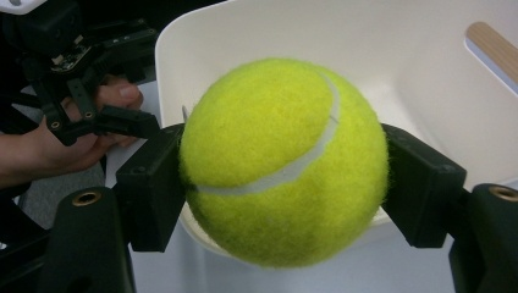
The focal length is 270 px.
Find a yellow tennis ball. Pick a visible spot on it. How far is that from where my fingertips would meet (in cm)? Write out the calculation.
Where the fingertips would meet: at (279, 166), depth ~ 11.2 cm
Yellow tennis ball: at (285, 160), depth ~ 6.8 cm
Ahead = object depth - fingertip depth = 6.8 - 11.2 = -4.4 cm
Right of the fingertips ~ -0.2 cm
Down from the fingertips ~ -0.5 cm
Total distance = sqrt(ahead**2 + right**2 + down**2) = sqrt((-4.4)**2 + (-0.2)**2 + (-0.5)**2) = 4.4 cm
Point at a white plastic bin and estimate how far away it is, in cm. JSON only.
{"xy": [428, 67], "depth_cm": 27.7}
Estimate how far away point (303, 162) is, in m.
0.068
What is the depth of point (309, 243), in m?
0.072
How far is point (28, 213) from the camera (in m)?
1.011
